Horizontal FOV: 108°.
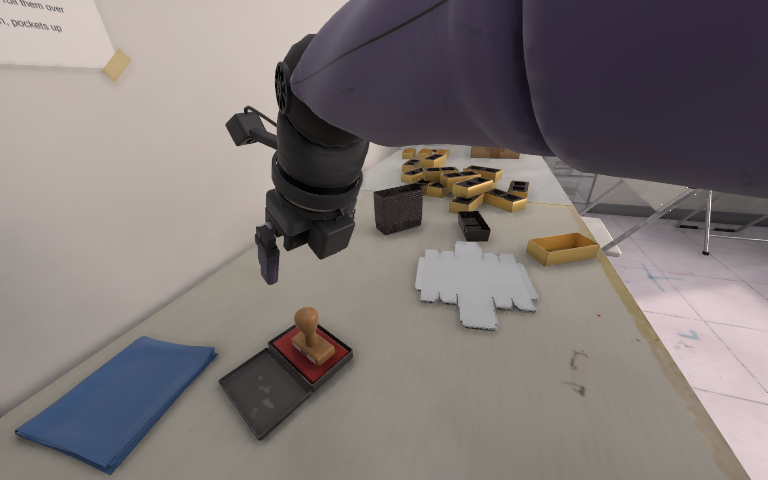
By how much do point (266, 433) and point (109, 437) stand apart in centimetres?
17.9

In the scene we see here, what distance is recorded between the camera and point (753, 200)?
7.222ft

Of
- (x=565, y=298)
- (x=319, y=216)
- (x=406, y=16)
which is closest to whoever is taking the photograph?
(x=406, y=16)

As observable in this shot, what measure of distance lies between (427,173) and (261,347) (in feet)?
2.621

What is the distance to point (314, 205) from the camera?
0.664 feet

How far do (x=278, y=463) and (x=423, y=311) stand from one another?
28.1 cm

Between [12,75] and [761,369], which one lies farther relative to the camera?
[761,369]

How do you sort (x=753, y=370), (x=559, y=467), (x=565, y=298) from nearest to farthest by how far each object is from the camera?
1. (x=559, y=467)
2. (x=565, y=298)
3. (x=753, y=370)

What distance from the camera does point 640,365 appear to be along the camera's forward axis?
14.71 inches

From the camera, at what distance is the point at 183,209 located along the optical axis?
0.557 meters

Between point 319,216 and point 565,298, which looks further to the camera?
point 565,298

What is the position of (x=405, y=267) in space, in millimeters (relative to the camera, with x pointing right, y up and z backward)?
(46, -59, -600)

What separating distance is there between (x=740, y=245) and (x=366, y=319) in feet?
9.924

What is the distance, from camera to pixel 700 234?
85.75 inches

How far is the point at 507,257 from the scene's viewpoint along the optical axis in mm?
606

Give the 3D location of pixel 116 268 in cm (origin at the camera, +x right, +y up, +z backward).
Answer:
(-44.4, -4.7, -46.4)

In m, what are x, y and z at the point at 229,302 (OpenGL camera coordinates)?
(-0.287, -0.116, -0.521)

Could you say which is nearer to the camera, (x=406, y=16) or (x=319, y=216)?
(x=406, y=16)

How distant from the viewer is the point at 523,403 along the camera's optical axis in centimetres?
33.5

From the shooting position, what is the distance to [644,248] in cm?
203.0

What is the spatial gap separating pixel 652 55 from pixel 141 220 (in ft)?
2.118

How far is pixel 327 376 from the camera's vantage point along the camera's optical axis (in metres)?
0.366

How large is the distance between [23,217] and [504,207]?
37.98 inches
